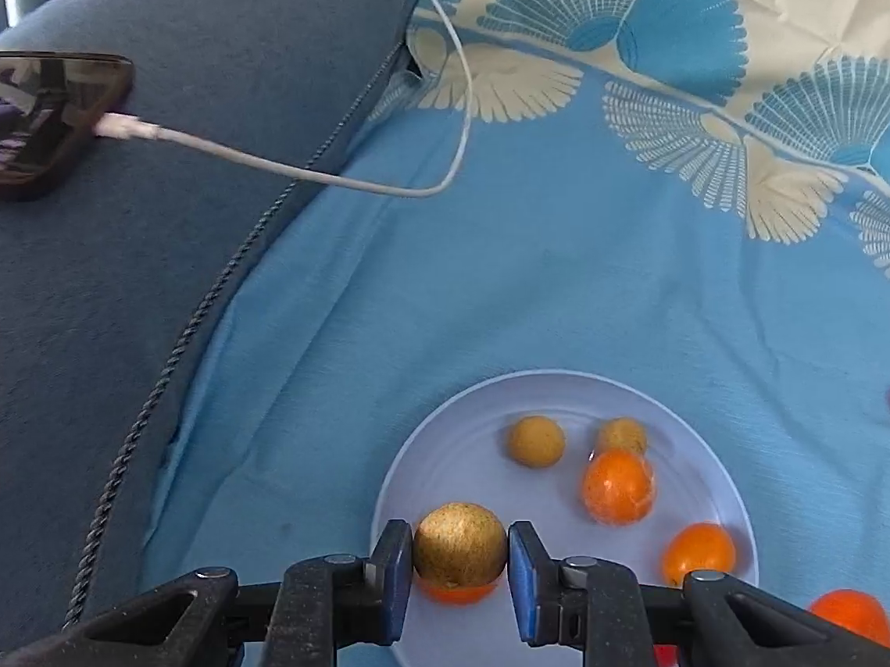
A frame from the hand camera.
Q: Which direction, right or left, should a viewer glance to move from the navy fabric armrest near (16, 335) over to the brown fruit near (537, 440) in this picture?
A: right
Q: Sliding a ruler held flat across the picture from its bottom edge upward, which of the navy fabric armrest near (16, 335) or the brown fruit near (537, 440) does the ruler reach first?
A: the brown fruit
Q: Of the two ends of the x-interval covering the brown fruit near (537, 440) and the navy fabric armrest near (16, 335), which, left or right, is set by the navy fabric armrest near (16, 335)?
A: left
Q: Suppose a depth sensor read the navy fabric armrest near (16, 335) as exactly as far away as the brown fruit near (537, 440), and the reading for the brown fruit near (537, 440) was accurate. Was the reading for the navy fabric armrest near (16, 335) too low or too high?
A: too high
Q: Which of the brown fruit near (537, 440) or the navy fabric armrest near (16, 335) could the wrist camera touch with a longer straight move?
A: the brown fruit
